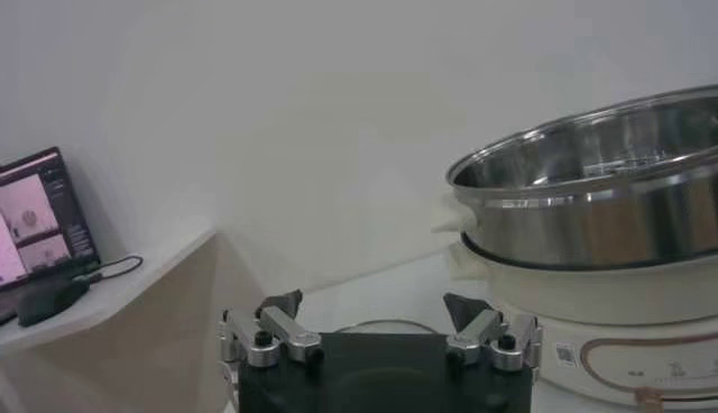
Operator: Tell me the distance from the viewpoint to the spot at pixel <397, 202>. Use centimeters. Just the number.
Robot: 74.9
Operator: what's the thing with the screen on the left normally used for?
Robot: computer work and viewing stuff
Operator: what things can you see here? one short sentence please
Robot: there's a laptop and a dark object with a cable on a white shelf, a round steel and cream cooker, and a black and silver gripper.
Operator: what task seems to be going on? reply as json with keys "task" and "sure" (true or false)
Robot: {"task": "possibly working with the cooker using the gripper, but nothing is clearly being done yet", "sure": false}
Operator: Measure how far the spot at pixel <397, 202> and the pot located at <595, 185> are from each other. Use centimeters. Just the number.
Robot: 49.1
